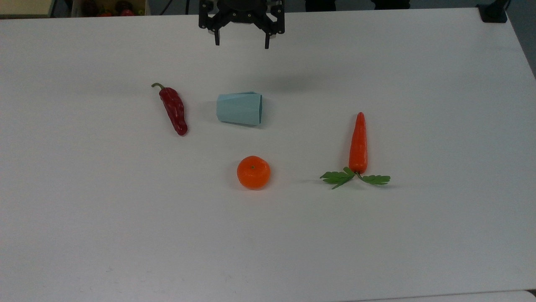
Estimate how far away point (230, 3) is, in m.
0.589
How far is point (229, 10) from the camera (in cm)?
63.1
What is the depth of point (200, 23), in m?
0.659
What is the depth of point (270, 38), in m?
0.692
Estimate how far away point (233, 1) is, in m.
0.580
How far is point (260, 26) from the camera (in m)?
0.652
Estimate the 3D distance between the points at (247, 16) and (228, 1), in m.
0.052
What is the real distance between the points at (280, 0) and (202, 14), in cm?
13.5
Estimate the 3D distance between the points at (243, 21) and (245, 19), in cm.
0.7
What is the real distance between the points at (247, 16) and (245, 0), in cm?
5.0
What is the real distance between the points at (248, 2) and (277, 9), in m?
0.061
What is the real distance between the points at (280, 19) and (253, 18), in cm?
4.7
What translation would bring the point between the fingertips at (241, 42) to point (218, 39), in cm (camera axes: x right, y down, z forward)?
-4.3, -0.2, -1.5
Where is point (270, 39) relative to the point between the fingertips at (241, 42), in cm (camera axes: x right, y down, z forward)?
5.5, 0.0, -2.1
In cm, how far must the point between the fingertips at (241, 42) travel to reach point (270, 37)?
6.0
